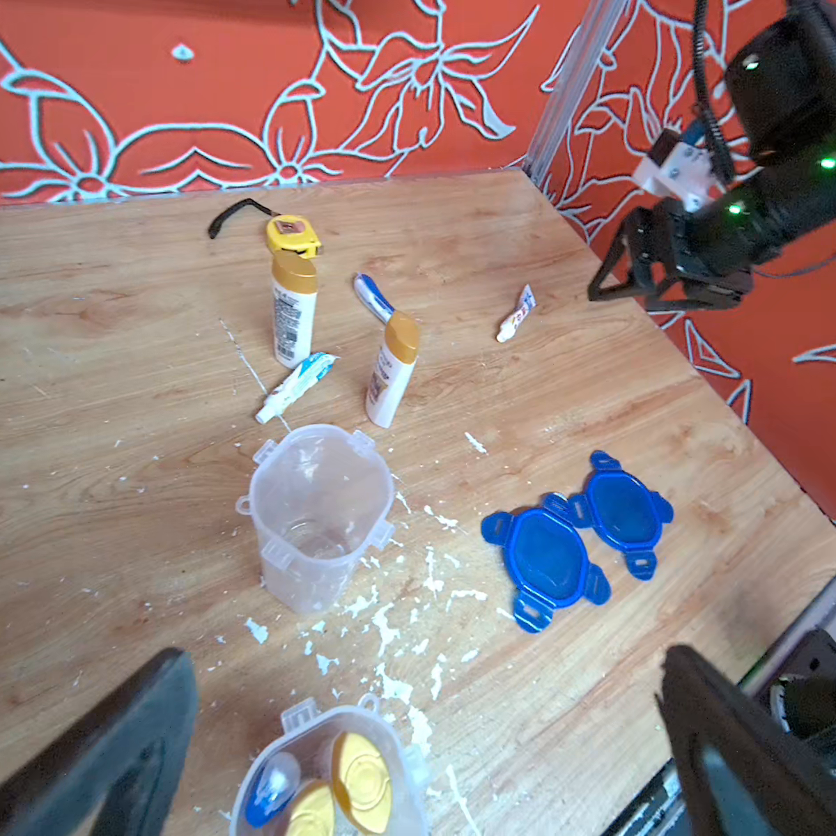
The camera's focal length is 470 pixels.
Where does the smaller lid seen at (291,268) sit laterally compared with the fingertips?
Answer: 11.2 centimetres left, more or less.
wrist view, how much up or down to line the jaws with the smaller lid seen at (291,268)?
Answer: Moving 0.7 centimetres up aligns it.
